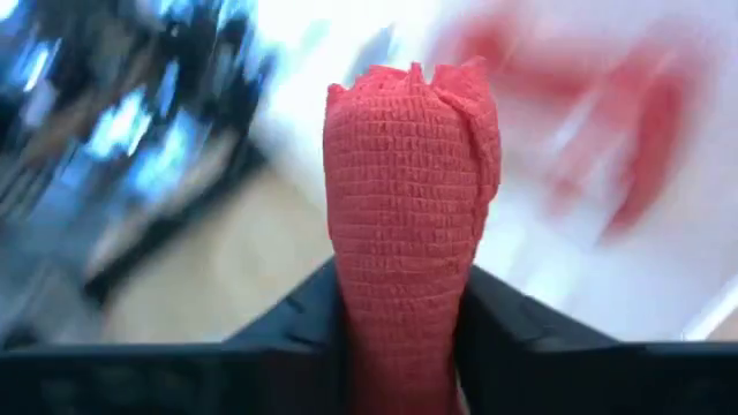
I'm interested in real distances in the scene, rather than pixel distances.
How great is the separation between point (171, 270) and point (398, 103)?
633 millimetres

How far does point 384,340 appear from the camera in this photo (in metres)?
0.076

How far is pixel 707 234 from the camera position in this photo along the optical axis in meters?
0.334

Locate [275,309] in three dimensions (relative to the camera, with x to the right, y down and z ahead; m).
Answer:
(-0.017, 0.019, 0.069)

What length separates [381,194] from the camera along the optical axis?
0.073 meters

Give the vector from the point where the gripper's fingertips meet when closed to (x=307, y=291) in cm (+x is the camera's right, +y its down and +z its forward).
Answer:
(-2.3, -0.2, -3.2)

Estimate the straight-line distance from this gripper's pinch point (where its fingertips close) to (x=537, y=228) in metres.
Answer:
0.337

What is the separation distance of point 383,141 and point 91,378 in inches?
2.16

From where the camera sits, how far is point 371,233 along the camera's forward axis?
74 mm

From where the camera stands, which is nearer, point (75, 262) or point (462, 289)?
point (462, 289)

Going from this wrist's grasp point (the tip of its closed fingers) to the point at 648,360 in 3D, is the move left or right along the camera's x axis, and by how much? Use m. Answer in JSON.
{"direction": "right", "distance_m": 0.017}

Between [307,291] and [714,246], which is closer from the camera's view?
[307,291]

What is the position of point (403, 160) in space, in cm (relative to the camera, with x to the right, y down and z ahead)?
(0.7, -0.9, 7.2)

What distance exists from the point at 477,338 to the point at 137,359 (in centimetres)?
6.2

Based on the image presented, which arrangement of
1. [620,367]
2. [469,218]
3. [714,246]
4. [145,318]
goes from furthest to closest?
[145,318] > [714,246] > [469,218] > [620,367]

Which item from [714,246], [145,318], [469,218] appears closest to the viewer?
[469,218]

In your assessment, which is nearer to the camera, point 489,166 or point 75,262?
point 489,166

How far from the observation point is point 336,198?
78 millimetres

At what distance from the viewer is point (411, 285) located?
0.242ft

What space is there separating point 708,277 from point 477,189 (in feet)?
1.200

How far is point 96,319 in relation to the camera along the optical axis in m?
0.592

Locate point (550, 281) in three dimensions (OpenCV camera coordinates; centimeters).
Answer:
(18.0, 7.3, 37.0)

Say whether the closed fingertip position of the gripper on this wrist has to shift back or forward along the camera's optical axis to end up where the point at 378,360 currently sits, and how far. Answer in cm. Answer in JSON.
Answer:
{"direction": "back", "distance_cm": 3.2}

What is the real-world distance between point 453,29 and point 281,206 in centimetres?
36.0

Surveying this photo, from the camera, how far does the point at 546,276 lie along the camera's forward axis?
375 mm

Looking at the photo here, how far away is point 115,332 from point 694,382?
68.7 cm

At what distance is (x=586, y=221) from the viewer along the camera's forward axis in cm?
37.7
